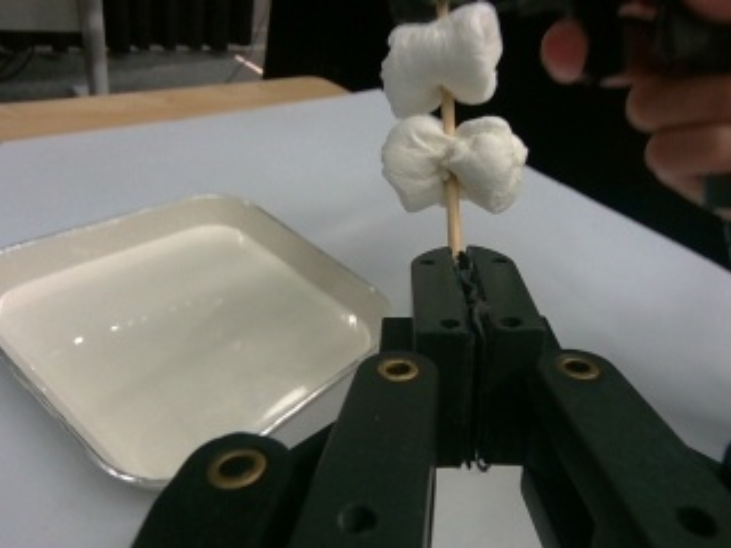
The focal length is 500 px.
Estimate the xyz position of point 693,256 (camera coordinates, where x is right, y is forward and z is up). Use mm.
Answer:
(321, 456, 17)

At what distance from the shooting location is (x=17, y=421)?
197 millimetres

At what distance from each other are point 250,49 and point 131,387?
8.469ft

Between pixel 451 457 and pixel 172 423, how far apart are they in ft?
0.522

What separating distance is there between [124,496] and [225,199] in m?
0.179

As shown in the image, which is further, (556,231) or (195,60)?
(195,60)

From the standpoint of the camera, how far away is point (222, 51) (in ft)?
7.783

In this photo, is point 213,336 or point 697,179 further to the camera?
point 213,336

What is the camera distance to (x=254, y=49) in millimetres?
2499

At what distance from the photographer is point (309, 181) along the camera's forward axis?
15.43 inches

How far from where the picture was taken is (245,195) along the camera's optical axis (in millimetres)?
355

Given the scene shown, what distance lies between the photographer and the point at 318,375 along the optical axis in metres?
0.241

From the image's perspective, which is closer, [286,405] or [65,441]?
[65,441]

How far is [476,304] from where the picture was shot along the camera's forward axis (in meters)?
0.085

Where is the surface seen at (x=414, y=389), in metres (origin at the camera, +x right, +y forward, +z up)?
(0.007, 0.068, -0.016)

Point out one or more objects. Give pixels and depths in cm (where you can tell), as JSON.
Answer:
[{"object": "thin wooden skewer", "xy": [451, 215]}, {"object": "shallow white tray", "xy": [156, 332], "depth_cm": 24.2}]

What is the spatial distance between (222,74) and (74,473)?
2.256m

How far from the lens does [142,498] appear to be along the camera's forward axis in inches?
7.22
